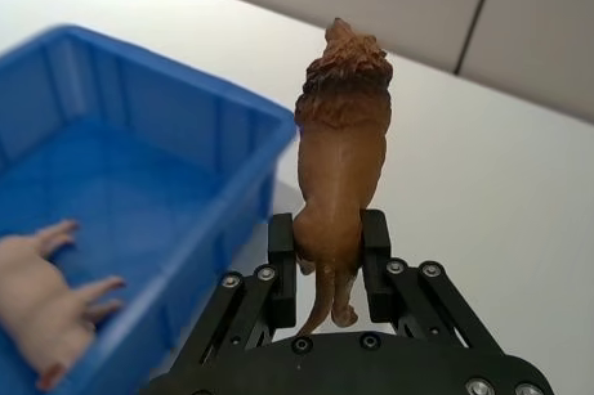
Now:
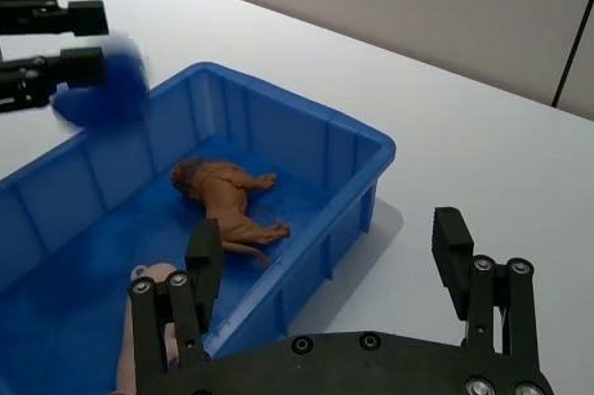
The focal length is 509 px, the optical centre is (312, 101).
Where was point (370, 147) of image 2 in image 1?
[269, 123]
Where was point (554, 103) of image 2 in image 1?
[456, 71]
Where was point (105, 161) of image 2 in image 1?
out of view
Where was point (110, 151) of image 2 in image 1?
out of view
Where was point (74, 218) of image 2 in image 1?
out of view
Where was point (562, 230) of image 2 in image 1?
[470, 205]
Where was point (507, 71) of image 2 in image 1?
[410, 39]
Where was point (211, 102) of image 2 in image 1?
[78, 73]
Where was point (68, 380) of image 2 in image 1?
out of view
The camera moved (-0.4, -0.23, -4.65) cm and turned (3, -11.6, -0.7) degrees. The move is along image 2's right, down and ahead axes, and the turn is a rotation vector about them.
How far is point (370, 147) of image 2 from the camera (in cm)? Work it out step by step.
Match in image 1: (269, 123)
Lens distortion: small
Corrected for the turn = (269, 123) rotated by (-3, 11.6, 0.7) degrees = (372, 150)
Shift in y = 150 − 147 = 3 px, too small to triangulate
Estimated depth ≈ 33.7 cm
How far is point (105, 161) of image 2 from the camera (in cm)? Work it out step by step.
Match in image 1: out of view, so can't triangulate
Estimated depth ≈ 34.8 cm
